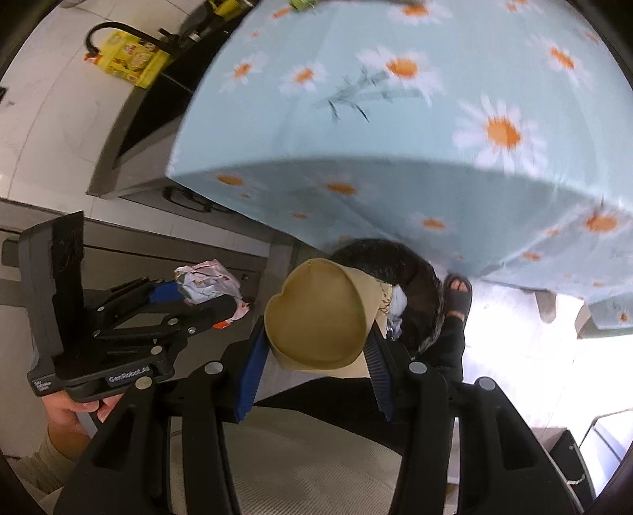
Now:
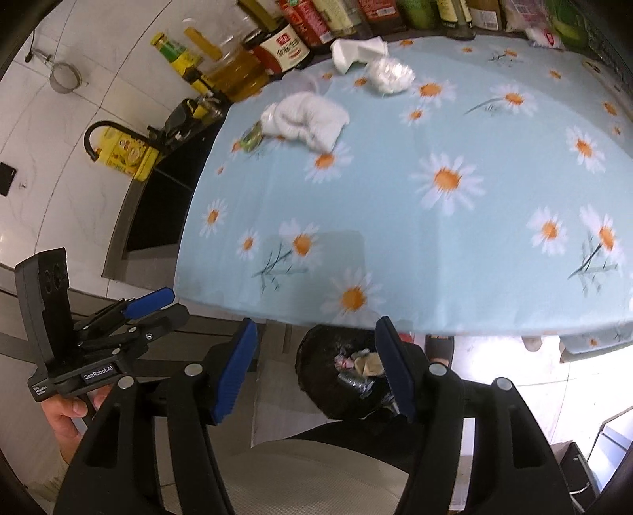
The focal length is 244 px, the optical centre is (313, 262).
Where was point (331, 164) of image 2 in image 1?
[426, 14]
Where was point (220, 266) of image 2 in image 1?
[251, 112]
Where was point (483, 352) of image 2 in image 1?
[498, 314]
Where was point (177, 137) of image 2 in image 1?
[192, 37]
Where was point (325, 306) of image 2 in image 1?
[459, 138]
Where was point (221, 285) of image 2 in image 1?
[250, 133]
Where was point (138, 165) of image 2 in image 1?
[142, 70]
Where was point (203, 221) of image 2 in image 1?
[225, 79]
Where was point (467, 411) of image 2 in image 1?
on the gripper
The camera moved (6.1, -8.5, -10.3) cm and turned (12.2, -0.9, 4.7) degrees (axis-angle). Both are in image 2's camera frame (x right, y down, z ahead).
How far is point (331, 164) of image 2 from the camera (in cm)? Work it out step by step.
In image 1: (426, 14)
Lens distortion: too large to triangulate
Depth ≈ 24.6 cm
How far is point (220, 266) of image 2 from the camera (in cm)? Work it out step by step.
In image 1: (251, 112)
Lens distortion: too large to triangulate
Depth ≈ 29.3 cm
